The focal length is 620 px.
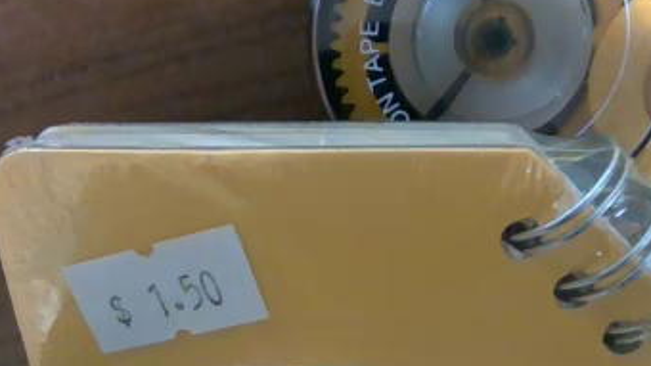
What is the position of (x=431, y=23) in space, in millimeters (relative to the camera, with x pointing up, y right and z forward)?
(20, 14, 79)

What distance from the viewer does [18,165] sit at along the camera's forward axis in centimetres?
6.6

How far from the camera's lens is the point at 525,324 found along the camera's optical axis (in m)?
0.065

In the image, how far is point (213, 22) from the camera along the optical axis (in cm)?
9.1

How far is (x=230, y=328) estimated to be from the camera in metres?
0.068

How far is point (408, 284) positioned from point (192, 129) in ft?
0.092

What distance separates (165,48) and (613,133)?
0.063 metres

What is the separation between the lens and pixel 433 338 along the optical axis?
66 mm

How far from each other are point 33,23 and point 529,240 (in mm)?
75

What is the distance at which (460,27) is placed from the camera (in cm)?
7.8

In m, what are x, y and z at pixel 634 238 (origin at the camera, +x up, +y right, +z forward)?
(-0.006, 0.032, 0.062)

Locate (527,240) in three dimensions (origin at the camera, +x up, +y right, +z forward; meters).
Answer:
(-0.006, 0.020, 0.062)

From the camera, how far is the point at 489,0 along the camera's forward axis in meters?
0.077

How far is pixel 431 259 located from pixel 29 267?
0.142 ft

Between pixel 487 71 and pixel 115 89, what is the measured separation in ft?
0.173

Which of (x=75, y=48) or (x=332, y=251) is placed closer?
(x=332, y=251)

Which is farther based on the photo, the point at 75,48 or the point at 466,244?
the point at 75,48

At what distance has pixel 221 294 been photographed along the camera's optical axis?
6.7 centimetres

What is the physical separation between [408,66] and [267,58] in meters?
0.022

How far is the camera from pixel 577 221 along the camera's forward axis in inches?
2.40
